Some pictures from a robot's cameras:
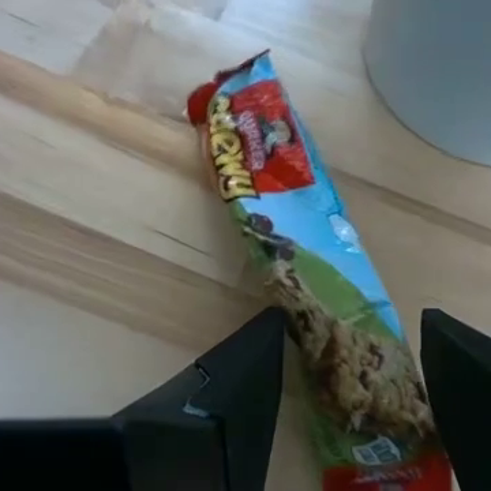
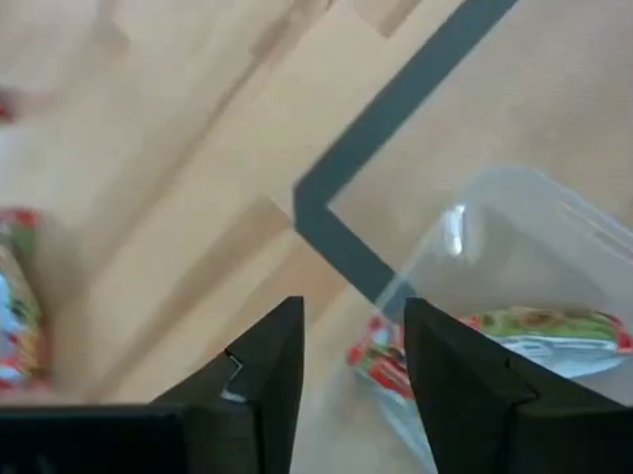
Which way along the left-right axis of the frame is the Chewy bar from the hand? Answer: Left
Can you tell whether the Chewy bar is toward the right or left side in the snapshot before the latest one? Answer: Right
